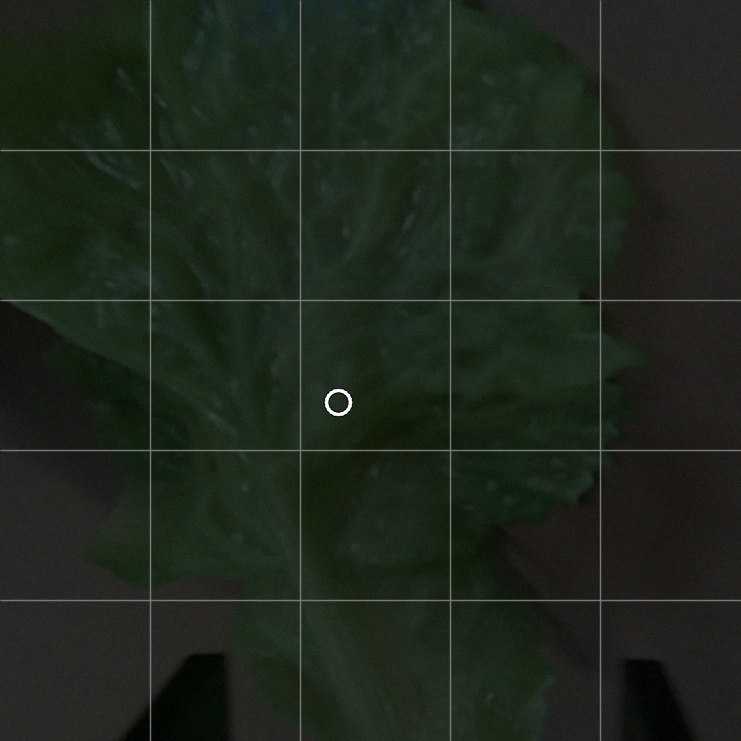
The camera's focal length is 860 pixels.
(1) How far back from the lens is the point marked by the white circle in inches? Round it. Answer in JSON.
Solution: {"value_in": 5}
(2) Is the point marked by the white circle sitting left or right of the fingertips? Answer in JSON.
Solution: {"value": "left"}
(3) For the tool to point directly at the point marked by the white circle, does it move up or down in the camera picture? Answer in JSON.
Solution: {"value": "up"}
